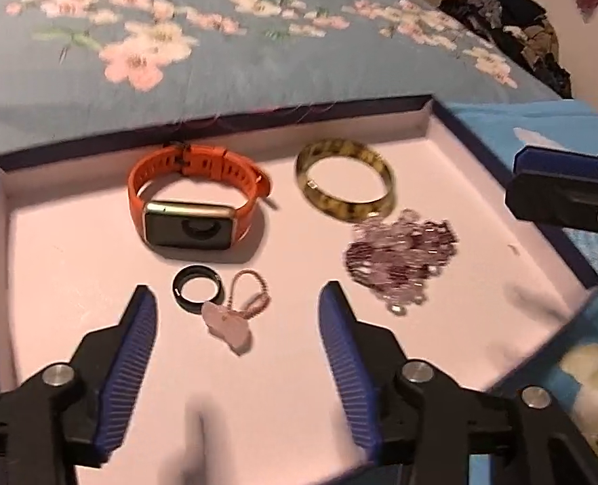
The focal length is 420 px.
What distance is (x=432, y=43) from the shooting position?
0.681 m

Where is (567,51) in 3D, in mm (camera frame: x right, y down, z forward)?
(1133, -708, 1310)

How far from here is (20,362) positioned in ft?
0.463

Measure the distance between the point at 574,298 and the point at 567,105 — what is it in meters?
0.345

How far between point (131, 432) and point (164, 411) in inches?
0.62

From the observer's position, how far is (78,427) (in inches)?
2.51

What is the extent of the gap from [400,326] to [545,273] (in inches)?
4.67

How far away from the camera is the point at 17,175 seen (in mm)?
180

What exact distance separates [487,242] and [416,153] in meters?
0.084

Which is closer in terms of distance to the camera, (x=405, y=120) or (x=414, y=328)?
(x=414, y=328)

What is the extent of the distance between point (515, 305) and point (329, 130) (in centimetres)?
15.9

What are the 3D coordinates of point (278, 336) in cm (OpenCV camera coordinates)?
(-0.8, 4.1, 18.0)

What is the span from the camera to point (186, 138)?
8.62 inches

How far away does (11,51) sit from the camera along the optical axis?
0.341 m

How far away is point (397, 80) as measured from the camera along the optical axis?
52.6 centimetres

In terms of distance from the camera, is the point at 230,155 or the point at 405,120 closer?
the point at 230,155

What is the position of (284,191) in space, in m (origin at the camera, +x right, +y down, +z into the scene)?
(-0.008, -0.029, 0.235)

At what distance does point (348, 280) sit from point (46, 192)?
0.165 meters

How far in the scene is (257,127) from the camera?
0.774 feet

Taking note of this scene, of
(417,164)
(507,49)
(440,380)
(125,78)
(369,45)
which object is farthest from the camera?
(507,49)

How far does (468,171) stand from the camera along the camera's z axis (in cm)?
27.7

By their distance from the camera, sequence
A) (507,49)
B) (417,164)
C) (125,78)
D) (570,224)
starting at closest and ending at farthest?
(570,224) < (417,164) < (125,78) < (507,49)

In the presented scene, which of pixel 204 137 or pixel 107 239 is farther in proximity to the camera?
pixel 204 137
